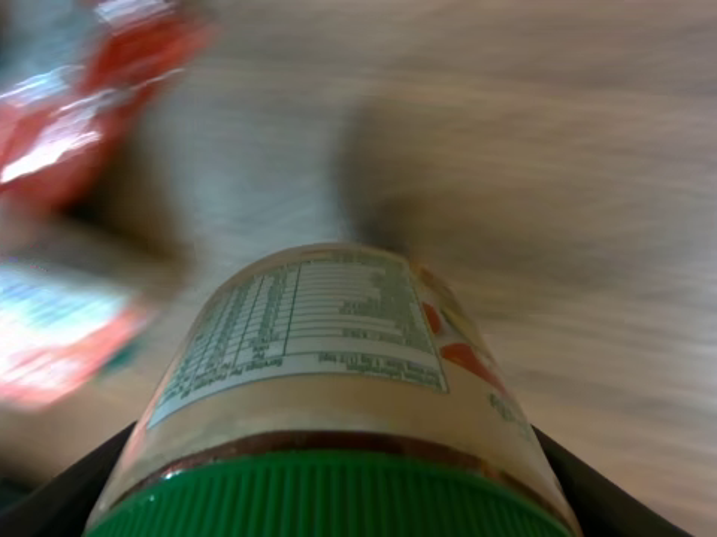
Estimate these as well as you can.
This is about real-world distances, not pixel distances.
As the crow flies, the point at x=38, y=293 to the point at x=375, y=327 is 10.9cm.
The camera is separated from the point at x=374, y=315 by 8.0cm.
The point at x=38, y=293 sits 13.3cm from the camera.
The distance from the point at x=601, y=52 to the point at x=589, y=81 is 0.5cm.
Between the point at x=377, y=379 and the point at x=589, y=81, the one that lies farther from the camera is the point at x=589, y=81.
The range from the camera to the point at x=375, y=327 is 7.7cm.
